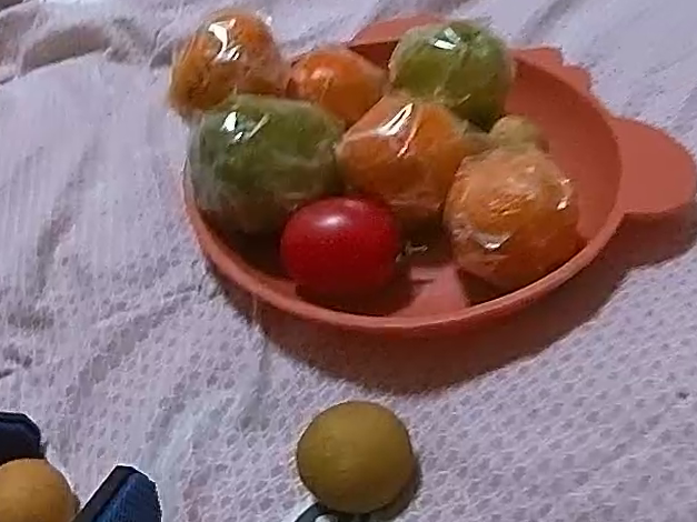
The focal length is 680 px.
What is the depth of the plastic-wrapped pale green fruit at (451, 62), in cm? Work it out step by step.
True size ≈ 4.0 cm
Edges: (402, 39), (509, 89)
Apparent size = sqrt((509 - 402)^2 + (89 - 39)^2) = 118 px
Distance = focal length * true size / apparent size = 680 * 4.0 / 118 = 23.1 cm
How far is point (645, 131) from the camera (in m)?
0.203
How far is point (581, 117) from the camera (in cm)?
21.7
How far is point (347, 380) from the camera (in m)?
0.177
